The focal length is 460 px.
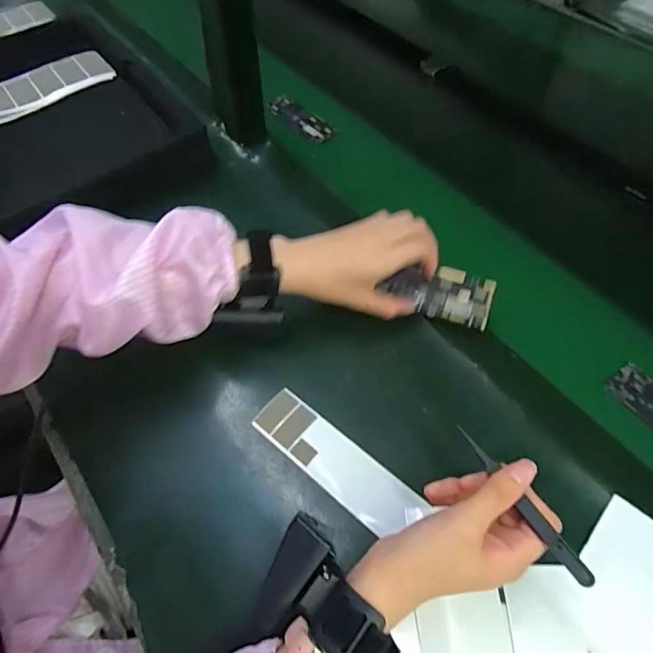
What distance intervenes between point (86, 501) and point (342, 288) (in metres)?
0.28

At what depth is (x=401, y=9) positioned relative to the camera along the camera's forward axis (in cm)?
103.6

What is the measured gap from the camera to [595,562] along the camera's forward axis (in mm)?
350

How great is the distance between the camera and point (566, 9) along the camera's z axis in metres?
0.84

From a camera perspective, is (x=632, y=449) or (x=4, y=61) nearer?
(x=632, y=449)

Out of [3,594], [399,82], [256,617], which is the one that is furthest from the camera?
[399,82]

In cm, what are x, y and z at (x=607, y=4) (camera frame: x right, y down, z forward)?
(54.9, -62.9, 90.6)

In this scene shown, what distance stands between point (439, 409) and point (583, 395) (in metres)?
0.14

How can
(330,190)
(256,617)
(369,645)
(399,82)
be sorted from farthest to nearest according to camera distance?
(399,82) → (330,190) → (256,617) → (369,645)

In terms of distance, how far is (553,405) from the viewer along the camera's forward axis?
41.3 centimetres

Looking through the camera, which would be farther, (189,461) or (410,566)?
(189,461)

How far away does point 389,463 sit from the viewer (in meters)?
0.41

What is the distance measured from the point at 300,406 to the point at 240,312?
104mm

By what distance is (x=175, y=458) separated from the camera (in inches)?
18.81

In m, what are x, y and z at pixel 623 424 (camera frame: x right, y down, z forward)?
(0.262, 0.087, 0.410)

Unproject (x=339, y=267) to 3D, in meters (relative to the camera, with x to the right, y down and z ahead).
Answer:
(0.012, -0.051, 0.405)

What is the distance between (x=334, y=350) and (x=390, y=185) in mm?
231

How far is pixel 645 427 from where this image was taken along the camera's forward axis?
1.344ft

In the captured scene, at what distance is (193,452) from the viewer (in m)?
0.48

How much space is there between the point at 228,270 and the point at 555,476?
32.1 centimetres

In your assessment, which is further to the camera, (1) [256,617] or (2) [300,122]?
(2) [300,122]

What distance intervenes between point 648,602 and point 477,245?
342mm

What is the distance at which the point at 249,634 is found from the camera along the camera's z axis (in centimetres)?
29.7
